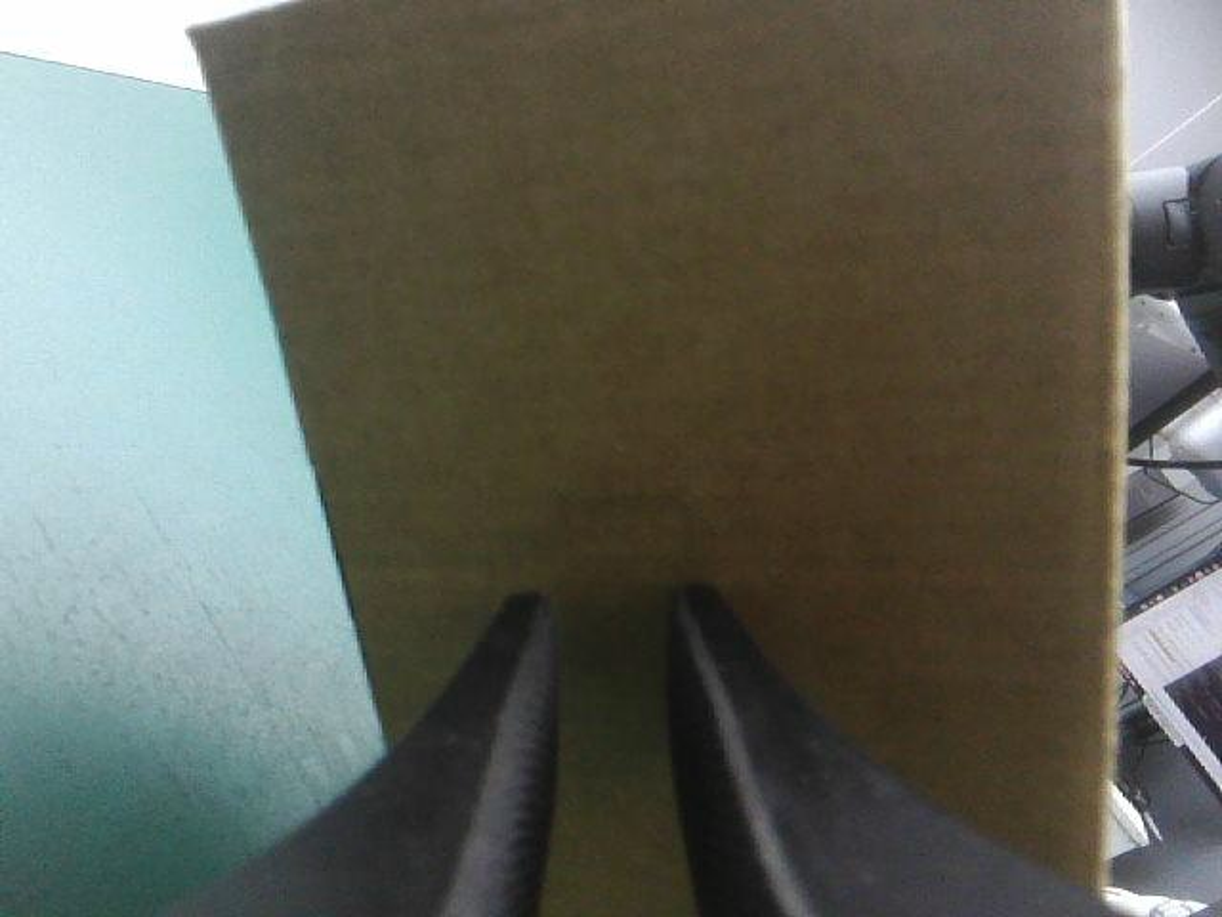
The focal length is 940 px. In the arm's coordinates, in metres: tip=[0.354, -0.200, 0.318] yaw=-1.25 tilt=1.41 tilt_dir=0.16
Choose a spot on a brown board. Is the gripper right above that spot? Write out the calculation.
Brown board: at (671, 289)
Where the gripper would land: below the image
Offset right in the image ≈ -0.025 m
Offset up in the image ≈ 0.019 m
Image right, in the arm's axes = (cos(yaw), sin(yaw)) = (cos(-1.25), sin(-1.25)) = (0.315, -0.949)
Image up, in the arm's axes = (-sin(yaw), cos(yaw)) = (0.949, 0.315)
Move = offset right × image right + offset up × image up = -0.025 × (0.315, -0.949) + 0.019 × (0.949, 0.315) = (0.010, 0.030) m
New position = tip + move = (0.354, -0.200) + (0.010, 0.030) = (0.364, -0.170) m
Length of the move = √(0.010² + 0.030²) = 0.032 m
Lined up (within 0.02 m)? 0.032 ≥ 0.02, so no
